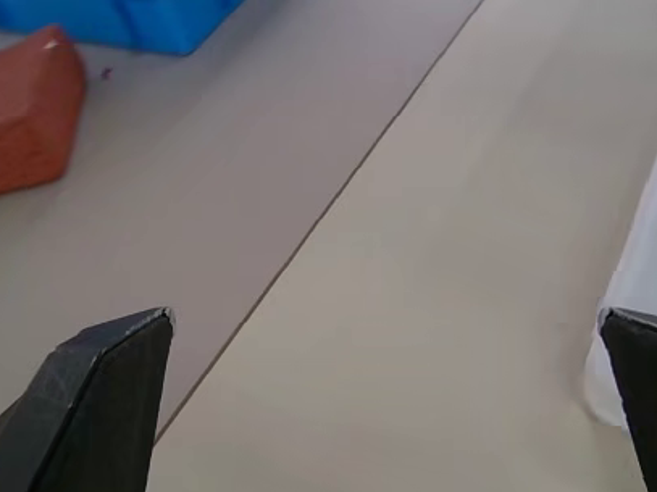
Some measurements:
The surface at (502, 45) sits 37.7 cm from the camera.
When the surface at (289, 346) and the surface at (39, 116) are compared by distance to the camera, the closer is the surface at (289, 346).
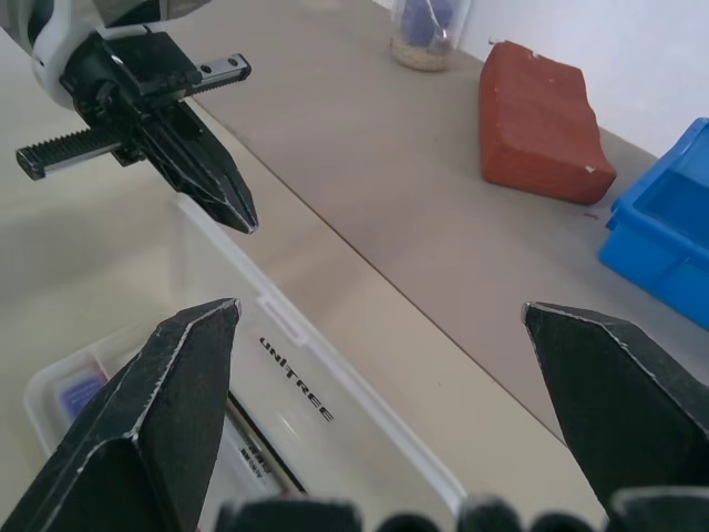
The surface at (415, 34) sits 55.0 cm from the camera.
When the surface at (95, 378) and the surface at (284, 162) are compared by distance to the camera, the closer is the surface at (95, 378).
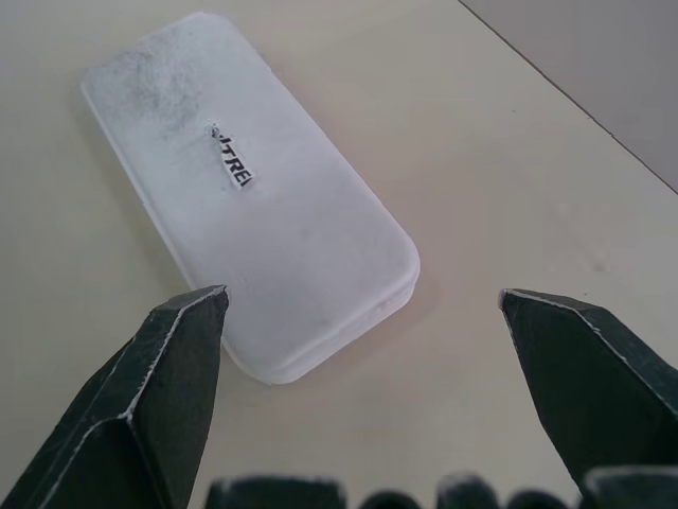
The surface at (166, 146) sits 18.9 cm from the camera.
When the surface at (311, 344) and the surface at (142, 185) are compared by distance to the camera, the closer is the surface at (311, 344).
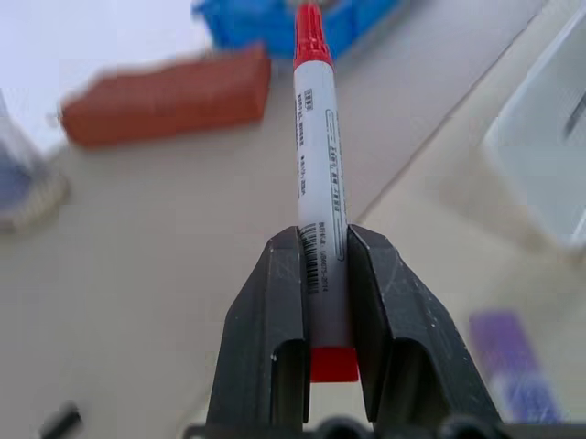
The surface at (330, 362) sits 7.9 cm from the camera.
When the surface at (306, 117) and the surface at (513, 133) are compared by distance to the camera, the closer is the surface at (306, 117).
